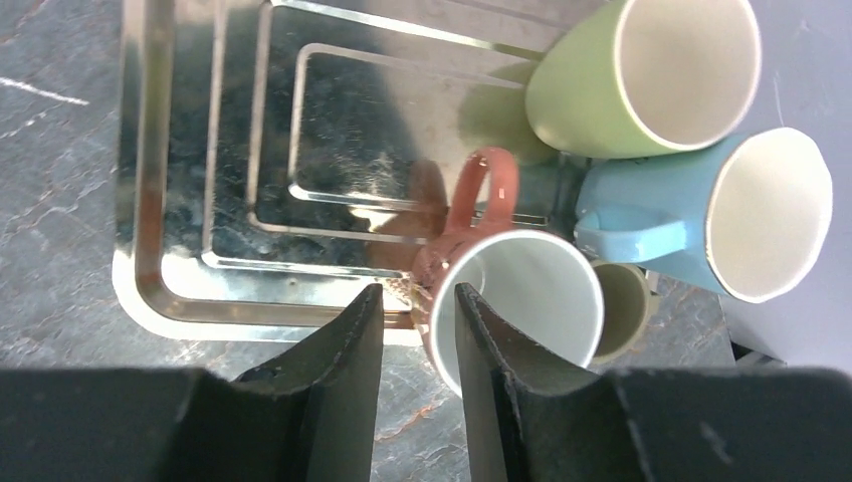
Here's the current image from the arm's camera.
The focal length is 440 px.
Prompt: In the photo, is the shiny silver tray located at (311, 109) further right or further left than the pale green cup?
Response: Left

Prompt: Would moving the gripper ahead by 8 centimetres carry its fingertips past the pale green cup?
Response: No

